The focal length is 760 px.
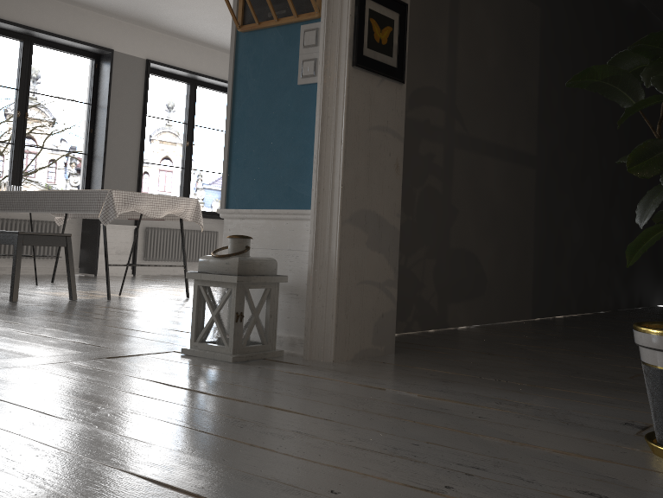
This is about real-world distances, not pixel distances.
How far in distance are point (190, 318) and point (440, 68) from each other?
2046 mm

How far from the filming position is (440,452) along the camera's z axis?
1.75 m

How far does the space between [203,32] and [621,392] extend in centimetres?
783

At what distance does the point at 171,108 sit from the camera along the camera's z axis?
48.1 m

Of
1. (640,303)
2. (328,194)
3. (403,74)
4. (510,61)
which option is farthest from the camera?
(640,303)

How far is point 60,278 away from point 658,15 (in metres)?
6.71

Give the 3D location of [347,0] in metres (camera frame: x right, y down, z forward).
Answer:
(0.06, -1.00, 3.03)

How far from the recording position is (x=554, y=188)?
570 centimetres

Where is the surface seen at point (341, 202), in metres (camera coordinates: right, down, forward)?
(0.04, -0.18, 3.02)

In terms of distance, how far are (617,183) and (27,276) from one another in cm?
601

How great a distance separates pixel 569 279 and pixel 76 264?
5.72 metres

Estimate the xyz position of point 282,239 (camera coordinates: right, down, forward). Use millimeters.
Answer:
(-207, -43, 3245)

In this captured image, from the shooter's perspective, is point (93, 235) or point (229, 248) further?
point (93, 235)

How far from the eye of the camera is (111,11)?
8.65 metres

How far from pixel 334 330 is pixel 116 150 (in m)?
6.70

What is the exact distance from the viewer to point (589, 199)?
6.25 meters

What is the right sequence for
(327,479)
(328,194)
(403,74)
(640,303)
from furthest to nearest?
(640,303) > (403,74) > (328,194) > (327,479)

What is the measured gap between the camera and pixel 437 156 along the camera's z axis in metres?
4.39

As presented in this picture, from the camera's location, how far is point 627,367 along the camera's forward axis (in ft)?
10.6

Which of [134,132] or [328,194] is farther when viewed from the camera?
[134,132]

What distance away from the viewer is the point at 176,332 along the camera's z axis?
3816 mm

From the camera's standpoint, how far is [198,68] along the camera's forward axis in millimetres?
9923

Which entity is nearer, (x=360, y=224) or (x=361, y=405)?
(x=361, y=405)
